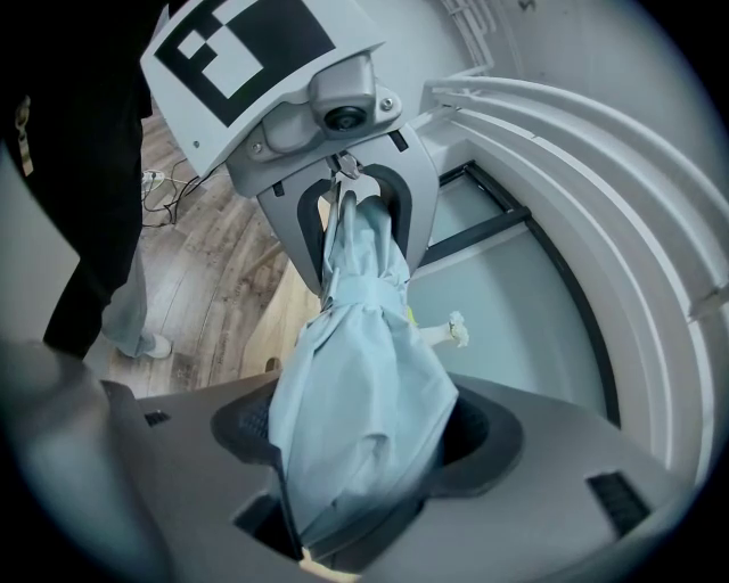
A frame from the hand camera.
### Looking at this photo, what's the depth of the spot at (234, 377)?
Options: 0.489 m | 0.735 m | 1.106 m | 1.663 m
0.735 m

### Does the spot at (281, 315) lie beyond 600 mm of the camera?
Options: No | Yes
No

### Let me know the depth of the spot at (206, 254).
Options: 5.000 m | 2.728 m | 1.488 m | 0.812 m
0.812 m

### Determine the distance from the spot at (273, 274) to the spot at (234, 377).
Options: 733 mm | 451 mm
733 mm

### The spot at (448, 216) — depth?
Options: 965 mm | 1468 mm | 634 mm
1468 mm

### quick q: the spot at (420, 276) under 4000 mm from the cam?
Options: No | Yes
Yes

